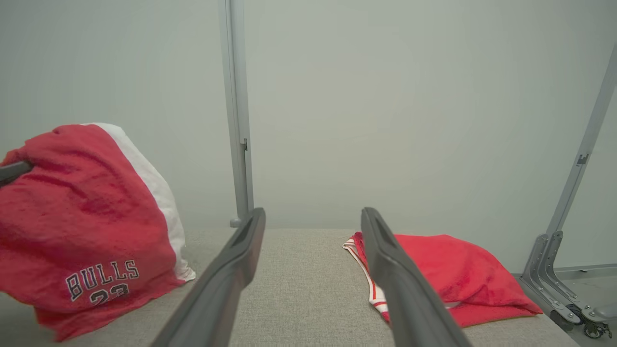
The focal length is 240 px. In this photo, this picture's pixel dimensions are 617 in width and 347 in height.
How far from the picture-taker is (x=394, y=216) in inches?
30.49

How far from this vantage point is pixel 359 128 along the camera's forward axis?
0.68 m

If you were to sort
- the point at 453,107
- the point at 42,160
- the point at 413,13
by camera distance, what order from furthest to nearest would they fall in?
the point at 453,107 → the point at 413,13 → the point at 42,160

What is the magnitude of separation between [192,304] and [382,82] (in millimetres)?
705

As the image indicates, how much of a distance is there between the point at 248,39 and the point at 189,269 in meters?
0.58

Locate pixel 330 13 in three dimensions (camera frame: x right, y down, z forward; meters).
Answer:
(0.057, -0.451, 0.588)

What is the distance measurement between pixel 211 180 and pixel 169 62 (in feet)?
1.12

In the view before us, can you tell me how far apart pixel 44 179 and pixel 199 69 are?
54.5cm

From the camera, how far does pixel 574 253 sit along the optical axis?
79.6cm

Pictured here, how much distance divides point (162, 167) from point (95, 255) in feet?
1.89

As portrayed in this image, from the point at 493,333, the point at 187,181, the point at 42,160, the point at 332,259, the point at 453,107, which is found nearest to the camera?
the point at 42,160

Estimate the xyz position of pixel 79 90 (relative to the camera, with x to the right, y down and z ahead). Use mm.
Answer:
(-646, -290, 645)

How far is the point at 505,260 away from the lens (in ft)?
2.73

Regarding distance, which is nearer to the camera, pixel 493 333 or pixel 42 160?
pixel 42 160

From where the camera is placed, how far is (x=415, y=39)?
0.61 meters

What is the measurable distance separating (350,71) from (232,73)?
1.047 ft

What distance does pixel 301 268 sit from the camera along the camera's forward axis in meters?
0.35

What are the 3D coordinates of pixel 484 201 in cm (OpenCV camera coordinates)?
(56.6, 2.6, 75.6)

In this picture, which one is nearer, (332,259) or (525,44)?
(332,259)

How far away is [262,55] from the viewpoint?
621mm

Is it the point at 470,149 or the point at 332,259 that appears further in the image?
the point at 470,149

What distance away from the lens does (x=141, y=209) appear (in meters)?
0.26

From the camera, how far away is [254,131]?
2.250 ft
